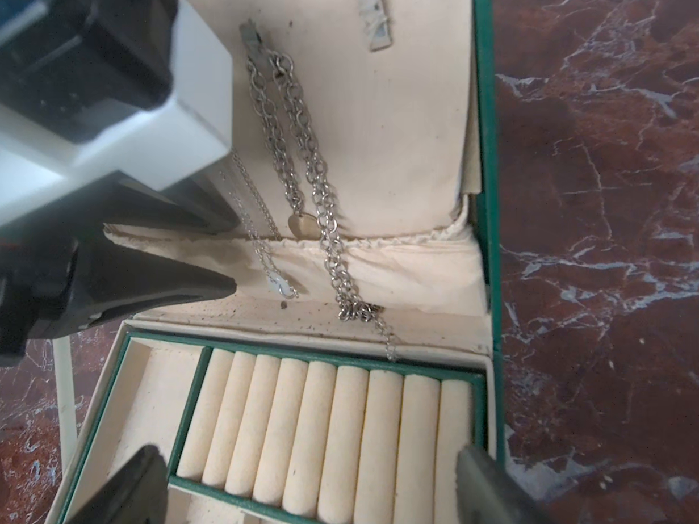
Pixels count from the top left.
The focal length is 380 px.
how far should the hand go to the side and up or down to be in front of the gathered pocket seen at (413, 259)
Right 4.4cm, then up 0.8cm.

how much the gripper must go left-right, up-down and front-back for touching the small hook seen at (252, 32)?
Left 2.2cm, then up 9.0cm, then forward 9.3cm.

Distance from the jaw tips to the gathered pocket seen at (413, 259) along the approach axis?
8.3cm.

